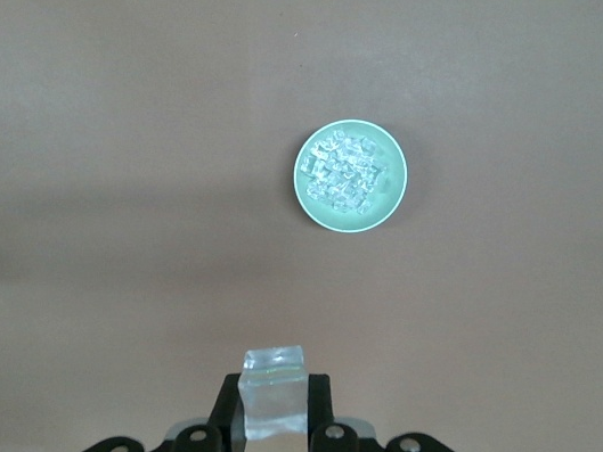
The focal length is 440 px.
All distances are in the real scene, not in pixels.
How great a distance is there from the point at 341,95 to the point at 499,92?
0.197m

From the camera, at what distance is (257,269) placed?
24.01 inches

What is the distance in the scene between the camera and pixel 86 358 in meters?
0.650

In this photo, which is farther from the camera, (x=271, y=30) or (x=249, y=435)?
(x=271, y=30)

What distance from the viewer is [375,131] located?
520 mm

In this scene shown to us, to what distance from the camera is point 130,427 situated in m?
0.675

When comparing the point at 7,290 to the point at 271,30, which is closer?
the point at 271,30

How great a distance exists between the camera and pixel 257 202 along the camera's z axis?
589 mm

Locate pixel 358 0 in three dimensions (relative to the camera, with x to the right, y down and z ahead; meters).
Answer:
(0.068, -0.270, 0.530)

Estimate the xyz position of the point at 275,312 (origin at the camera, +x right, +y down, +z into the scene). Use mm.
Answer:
(-37, 123, 624)

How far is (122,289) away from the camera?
2.044ft

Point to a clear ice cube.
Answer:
(273, 402)

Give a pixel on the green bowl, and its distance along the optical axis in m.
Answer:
(394, 197), 0.537 m

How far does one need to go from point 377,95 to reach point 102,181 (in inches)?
14.86

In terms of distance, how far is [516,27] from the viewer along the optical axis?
53.1cm

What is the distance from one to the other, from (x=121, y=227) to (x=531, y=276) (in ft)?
1.860

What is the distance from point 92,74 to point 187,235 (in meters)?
0.234

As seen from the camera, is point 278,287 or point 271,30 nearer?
point 271,30

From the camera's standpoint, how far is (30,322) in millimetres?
640
